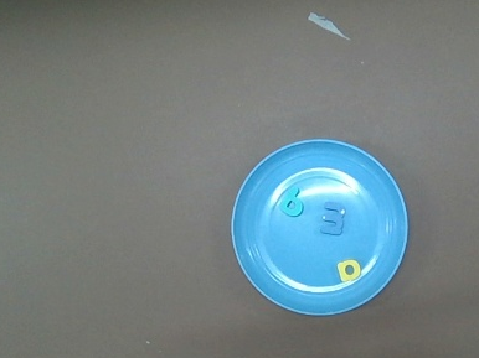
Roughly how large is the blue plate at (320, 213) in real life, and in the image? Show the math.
Actual size ~ 19.6 cm
Edges: (232, 227), (407, 227)
Size in the image = 407 - 232 = 175 px
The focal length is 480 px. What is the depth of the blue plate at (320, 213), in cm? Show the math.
Distance = focal length * actual size / size in the image = 480 * 19.6 / 175 = 53.8 cm
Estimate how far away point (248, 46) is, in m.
0.556
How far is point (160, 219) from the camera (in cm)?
56.9
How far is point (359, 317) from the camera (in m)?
0.567
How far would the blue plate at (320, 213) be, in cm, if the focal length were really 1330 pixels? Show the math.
Distance = focal length * actual size / size in the image = 1330 * 19.6 / 175 = 149.0 cm
